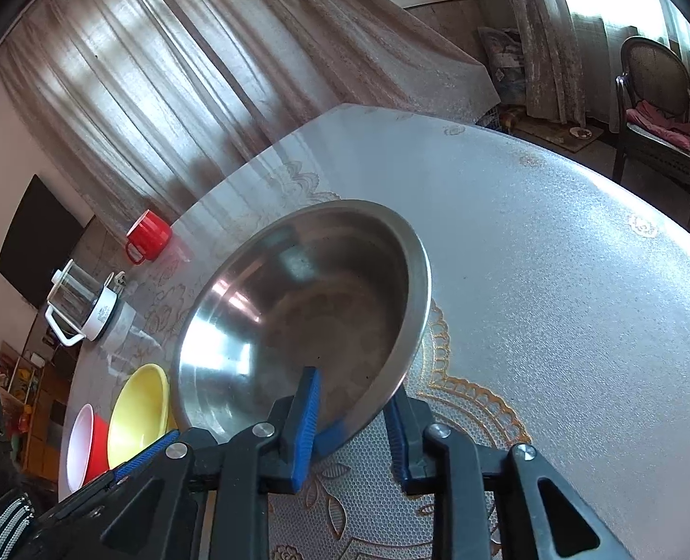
<question>Need depth of the spot at pixel column 426, row 57 from the camera. Round it. Spell it out.</question>
<answer>one hundred twenty-one centimetres</answer>
<question>Need depth of the spot at pixel column 264, row 324 from the camera. Round it. Spell it out.</question>
<answer>twenty centimetres</answer>
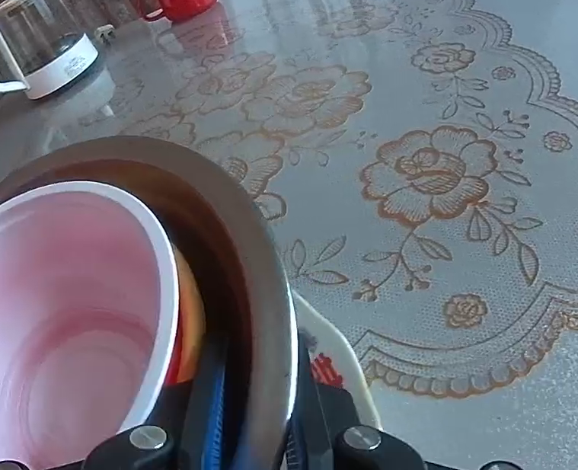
<question>Need depth of the spot at pixel column 499, row 55 from the camera. Round it. Spell it out.</question>
<answer>thirty-four centimetres</answer>
<question>Need depth of the spot at pixel column 541, row 45 from the camera. Round it. Spell it out.</question>
<answer>thirty-four centimetres</answer>
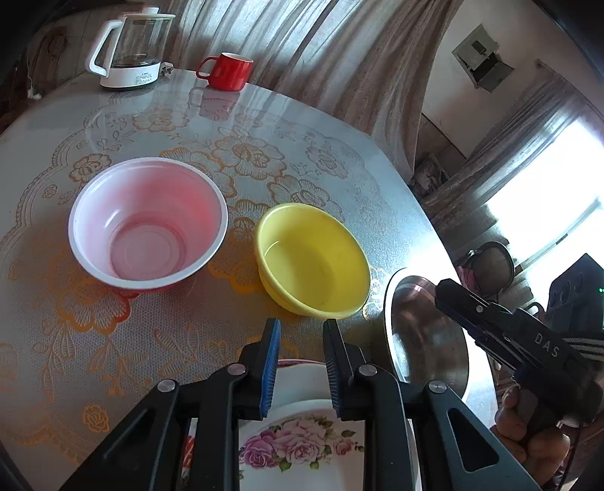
<question>Need depth of the spot at pixel column 440, row 235 from the camera. Round it. Spell it out.</question>
<answer>two hundred eight centimetres</answer>
<question>Need depth of the spot at pixel column 211, row 215 from the camera. Round it. Spell it out.</question>
<answer>sixteen centimetres</answer>
